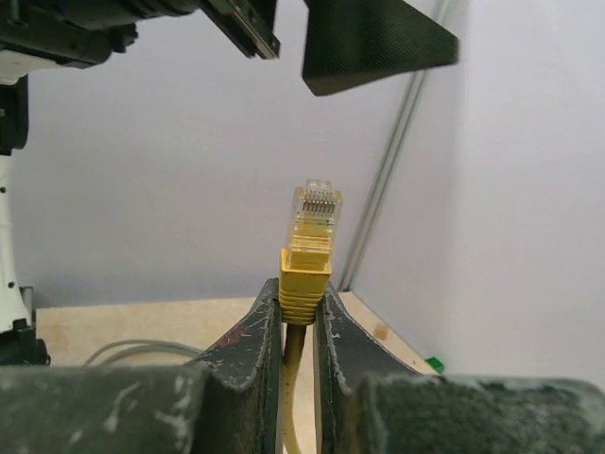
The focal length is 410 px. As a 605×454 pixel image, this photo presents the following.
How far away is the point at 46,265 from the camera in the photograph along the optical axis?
0.732 metres

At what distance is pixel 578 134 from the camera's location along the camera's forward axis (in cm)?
68.3

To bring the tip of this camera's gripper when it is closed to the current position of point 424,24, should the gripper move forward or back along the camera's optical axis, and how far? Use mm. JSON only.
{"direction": "forward", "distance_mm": 39}

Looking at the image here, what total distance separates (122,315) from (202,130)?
1.207 feet

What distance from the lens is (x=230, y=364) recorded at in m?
0.073

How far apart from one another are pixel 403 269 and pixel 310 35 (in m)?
0.829

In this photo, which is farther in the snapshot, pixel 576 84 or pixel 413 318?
pixel 413 318

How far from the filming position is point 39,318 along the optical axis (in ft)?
2.227

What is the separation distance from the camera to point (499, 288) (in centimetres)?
78.2

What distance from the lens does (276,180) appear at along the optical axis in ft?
2.922

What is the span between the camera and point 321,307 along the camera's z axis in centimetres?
11.4

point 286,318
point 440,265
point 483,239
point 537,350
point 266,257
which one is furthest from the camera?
point 266,257

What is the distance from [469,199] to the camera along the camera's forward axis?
0.846m

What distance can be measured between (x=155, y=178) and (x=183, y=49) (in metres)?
0.231

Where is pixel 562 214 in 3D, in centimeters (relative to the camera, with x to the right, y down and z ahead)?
(45.5, -2.2, 69.7)

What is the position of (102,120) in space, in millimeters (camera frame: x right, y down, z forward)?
(-329, -175, 678)

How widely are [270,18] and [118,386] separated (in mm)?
215

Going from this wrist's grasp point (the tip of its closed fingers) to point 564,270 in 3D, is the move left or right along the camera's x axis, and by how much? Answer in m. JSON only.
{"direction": "right", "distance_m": 0.453}

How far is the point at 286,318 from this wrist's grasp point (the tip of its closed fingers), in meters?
0.046

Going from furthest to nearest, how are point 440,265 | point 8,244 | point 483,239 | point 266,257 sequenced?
point 266,257
point 440,265
point 483,239
point 8,244

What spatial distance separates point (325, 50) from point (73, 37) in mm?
171

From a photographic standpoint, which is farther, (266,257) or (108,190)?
(266,257)

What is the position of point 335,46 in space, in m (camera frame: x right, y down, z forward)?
(0.016, -0.091, 0.206)

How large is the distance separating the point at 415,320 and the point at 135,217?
2.120ft

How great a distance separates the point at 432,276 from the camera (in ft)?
2.993

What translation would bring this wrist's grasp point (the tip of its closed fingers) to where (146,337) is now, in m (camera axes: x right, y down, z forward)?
(-0.268, 0.168, 0.558)

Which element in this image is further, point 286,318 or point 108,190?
point 108,190
